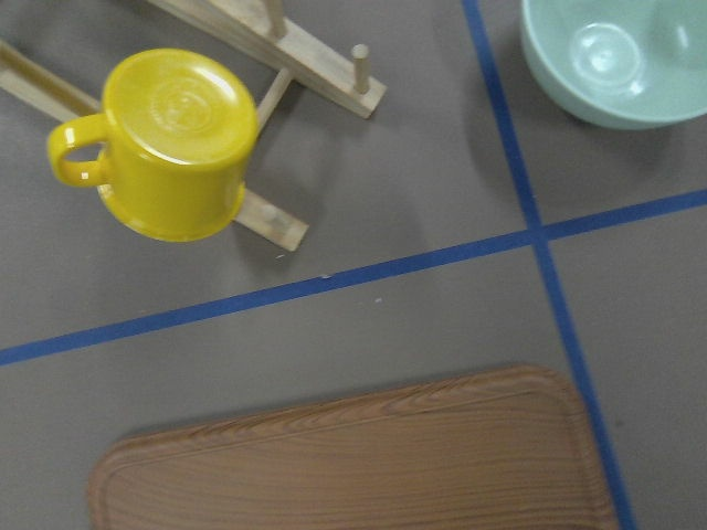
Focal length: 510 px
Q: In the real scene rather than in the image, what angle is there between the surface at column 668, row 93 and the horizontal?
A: 52 deg
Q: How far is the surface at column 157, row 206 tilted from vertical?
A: 23 deg
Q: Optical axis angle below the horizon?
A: 84 deg
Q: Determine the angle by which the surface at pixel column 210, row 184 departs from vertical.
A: 9 deg
